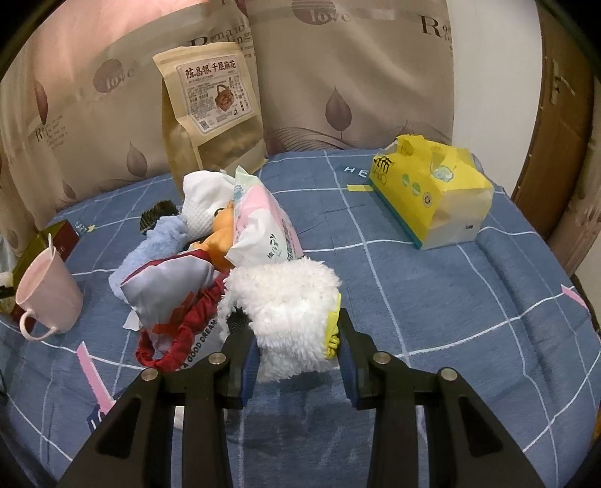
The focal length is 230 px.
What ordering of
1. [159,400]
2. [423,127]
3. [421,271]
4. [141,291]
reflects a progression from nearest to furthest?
[159,400] → [141,291] → [421,271] → [423,127]

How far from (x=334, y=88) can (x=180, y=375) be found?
1.532 feet

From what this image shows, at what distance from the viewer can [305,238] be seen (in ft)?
0.83

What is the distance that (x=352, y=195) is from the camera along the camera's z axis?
1.028ft

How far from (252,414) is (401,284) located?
169mm

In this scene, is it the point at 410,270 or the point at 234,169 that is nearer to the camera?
the point at 410,270

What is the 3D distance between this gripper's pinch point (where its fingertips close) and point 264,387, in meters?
0.07

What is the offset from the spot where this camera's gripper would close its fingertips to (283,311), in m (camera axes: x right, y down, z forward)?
(-0.007, -0.013, -0.036)

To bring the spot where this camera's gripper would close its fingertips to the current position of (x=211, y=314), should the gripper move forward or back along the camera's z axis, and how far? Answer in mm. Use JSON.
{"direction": "forward", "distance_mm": 21}

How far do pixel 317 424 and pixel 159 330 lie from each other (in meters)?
0.12

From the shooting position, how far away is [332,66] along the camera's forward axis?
12.40 inches

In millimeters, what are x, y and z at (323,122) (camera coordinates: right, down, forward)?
(49, -262, 408)

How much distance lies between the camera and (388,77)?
0.32 metres

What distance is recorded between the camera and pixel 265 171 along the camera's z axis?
1.254ft

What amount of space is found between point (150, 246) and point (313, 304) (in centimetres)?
19.3

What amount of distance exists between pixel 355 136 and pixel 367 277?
0.35m

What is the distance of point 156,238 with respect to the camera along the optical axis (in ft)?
0.68

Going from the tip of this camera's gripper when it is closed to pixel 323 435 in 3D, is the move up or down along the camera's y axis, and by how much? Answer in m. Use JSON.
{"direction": "down", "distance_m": 0.081}

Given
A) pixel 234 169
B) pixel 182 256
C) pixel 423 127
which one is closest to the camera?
pixel 182 256

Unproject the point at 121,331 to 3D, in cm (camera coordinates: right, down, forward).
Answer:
(-18.2, 7.9, 17.6)

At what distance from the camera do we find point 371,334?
0.17 meters

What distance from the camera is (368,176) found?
0.35 metres

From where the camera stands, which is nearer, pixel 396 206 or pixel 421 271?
pixel 421 271

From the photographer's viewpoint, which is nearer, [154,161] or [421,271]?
[421,271]

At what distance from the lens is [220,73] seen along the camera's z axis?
0.815 feet

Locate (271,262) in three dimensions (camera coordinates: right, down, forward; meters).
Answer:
(-0.019, 0.006, 0.156)

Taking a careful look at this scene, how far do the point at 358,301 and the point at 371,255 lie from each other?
59 millimetres
